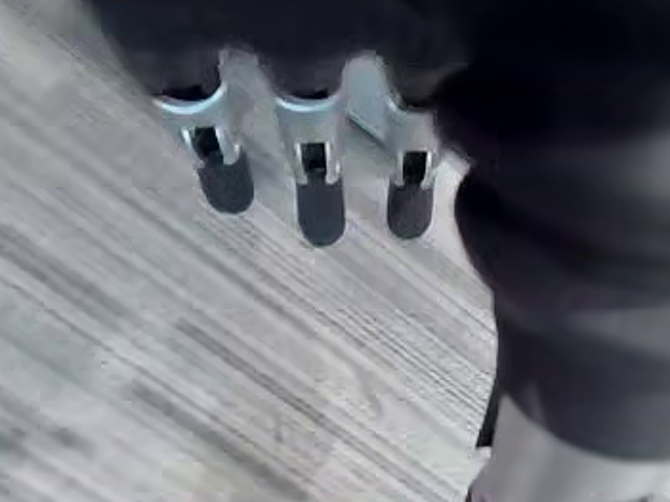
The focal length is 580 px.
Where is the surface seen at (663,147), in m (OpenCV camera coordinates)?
(0.032, -0.010, 0.055)

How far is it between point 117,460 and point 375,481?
24.3 cm

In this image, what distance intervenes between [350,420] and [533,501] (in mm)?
487

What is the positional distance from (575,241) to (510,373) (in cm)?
3.1

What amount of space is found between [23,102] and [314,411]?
1.289 ft

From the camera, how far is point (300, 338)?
58.6 centimetres

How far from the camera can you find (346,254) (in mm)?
616

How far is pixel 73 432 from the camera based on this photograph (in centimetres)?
52.6

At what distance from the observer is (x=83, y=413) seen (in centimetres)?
53.0

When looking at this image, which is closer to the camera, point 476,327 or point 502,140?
point 502,140

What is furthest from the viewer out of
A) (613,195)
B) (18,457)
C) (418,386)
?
(418,386)

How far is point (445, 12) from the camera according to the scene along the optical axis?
65 millimetres

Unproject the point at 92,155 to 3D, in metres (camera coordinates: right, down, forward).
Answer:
(-0.224, -0.087, 0.577)

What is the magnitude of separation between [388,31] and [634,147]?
39mm

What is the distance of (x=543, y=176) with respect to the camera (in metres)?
0.063

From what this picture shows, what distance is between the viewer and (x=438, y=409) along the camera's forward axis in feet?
1.983

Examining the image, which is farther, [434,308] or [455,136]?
[434,308]

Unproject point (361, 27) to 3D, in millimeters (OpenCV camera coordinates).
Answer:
(4, -32, 86)

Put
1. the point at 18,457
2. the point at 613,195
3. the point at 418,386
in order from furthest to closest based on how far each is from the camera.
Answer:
the point at 418,386
the point at 18,457
the point at 613,195

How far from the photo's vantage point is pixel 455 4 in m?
0.064

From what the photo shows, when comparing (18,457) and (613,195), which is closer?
(613,195)

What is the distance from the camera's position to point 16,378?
52.5cm

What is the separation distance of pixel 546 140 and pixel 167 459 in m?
0.546
